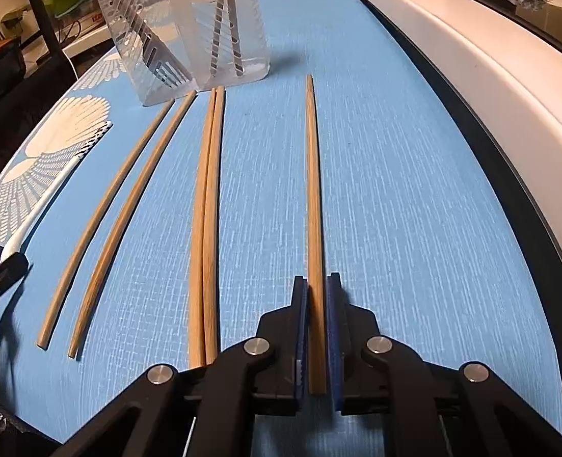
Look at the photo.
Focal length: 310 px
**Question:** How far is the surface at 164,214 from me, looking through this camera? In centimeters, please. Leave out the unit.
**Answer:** 17.9

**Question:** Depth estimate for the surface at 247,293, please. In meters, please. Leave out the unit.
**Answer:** 0.138

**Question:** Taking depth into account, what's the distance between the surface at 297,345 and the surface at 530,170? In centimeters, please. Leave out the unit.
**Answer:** 13.1

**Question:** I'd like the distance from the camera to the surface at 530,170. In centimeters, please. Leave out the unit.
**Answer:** 11.2

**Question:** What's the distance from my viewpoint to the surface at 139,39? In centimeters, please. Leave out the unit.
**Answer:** 23.5

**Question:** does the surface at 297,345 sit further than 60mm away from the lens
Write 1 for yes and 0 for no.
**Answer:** 1

